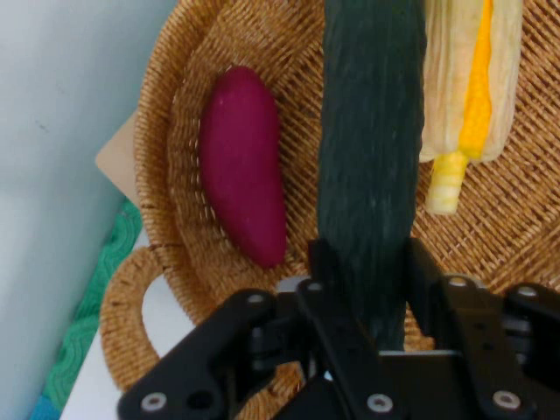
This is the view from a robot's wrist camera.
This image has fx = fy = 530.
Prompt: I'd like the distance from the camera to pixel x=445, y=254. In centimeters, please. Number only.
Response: 30.8

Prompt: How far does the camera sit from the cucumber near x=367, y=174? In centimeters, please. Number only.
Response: 17.5

